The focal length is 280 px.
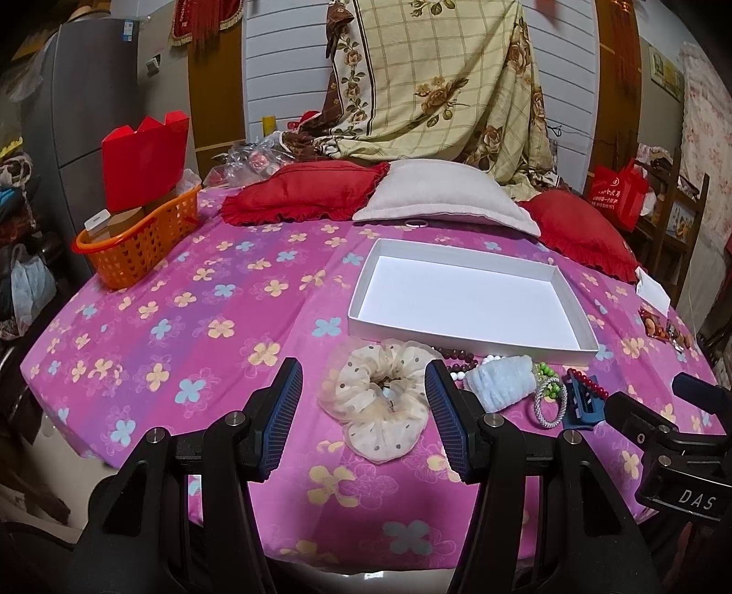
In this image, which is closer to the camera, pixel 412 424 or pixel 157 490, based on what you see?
pixel 157 490

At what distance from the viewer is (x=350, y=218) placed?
617mm

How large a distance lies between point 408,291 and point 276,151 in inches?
33.29

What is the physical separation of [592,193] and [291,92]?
1.57 metres

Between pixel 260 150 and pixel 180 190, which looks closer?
pixel 180 190

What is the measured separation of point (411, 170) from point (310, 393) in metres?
0.57

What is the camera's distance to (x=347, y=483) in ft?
0.66

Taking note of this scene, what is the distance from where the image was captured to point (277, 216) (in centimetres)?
60.7

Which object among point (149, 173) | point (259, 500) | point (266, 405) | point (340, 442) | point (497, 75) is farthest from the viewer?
point (497, 75)

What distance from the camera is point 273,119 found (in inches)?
42.12

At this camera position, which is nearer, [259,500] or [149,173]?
[259,500]

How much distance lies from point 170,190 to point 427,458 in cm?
64.6

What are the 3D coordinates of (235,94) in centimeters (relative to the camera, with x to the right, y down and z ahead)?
(-61.5, -99.5, 100.3)

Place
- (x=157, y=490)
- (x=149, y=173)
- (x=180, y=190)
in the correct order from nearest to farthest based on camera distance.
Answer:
(x=157, y=490) → (x=149, y=173) → (x=180, y=190)

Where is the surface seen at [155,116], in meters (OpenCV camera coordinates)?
(-1.205, -1.066, 1.041)

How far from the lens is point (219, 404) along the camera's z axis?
254 mm

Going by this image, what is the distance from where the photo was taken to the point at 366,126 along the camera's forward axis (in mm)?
977

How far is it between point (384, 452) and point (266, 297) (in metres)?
0.28

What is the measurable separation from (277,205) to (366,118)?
66.3 centimetres

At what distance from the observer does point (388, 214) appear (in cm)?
57.8

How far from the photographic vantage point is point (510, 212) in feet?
1.79

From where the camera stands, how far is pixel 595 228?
0.50 metres

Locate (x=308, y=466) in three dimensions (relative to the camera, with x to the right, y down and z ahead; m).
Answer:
(-0.047, 0.147, 0.213)
